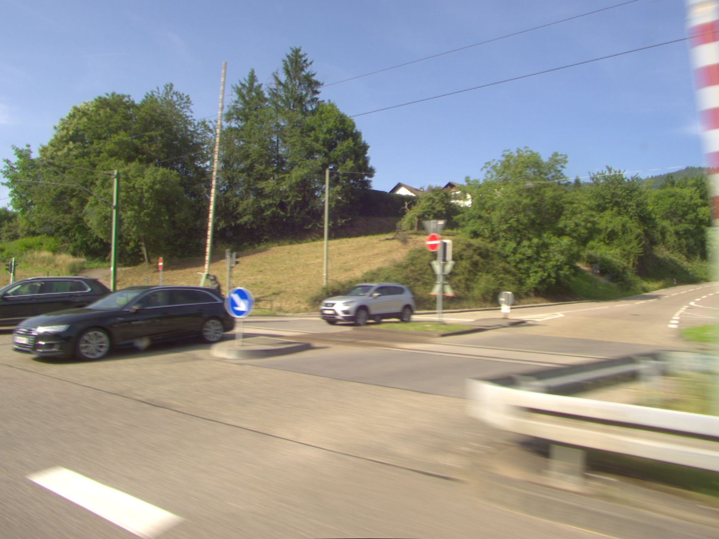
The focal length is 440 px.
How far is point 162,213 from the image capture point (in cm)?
3724

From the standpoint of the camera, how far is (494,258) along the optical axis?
1566 inches

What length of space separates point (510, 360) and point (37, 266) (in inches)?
1836

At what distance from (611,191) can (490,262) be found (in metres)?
39.1

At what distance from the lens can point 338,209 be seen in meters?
46.0

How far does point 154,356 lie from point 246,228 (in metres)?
40.3

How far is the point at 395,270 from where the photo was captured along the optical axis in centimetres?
3173

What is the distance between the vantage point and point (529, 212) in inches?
1579

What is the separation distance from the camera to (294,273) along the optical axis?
32852 mm

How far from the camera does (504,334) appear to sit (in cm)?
1461

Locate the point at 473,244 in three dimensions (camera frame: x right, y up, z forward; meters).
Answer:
(10.04, 2.10, 38.85)

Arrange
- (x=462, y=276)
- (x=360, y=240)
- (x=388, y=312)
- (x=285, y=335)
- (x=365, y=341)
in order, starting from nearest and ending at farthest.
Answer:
(x=365, y=341), (x=285, y=335), (x=388, y=312), (x=462, y=276), (x=360, y=240)

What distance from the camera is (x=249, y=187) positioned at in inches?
1817

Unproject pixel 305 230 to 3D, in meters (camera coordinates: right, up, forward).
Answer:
(-5.82, 4.07, 47.68)

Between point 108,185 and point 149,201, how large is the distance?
16.2ft

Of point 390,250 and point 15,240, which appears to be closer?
point 390,250

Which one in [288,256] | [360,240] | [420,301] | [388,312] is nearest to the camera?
[388,312]

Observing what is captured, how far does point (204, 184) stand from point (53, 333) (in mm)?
40126

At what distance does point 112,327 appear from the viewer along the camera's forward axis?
893 cm

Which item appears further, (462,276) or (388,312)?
(462,276)

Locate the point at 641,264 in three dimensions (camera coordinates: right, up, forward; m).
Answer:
(46.64, 0.72, 72.60)

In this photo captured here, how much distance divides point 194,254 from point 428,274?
25.3 m

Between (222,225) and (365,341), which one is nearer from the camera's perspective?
(365,341)
